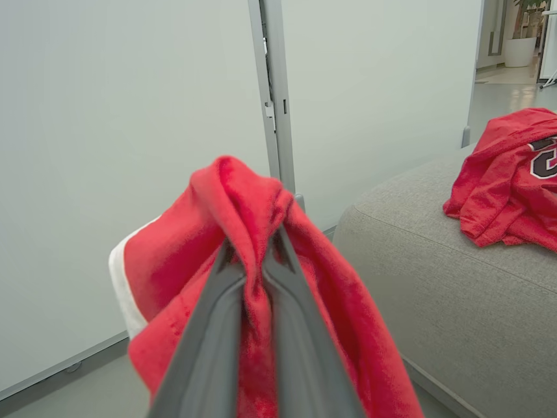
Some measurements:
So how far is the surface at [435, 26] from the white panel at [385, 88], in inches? 11.7 inches
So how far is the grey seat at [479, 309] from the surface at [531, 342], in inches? 2.3 inches
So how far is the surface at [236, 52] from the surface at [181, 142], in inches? 9.1 inches
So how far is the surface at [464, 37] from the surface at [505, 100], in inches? 91.0 inches
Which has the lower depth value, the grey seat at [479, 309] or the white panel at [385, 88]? the grey seat
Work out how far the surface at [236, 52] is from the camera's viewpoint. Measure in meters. 0.677 meters
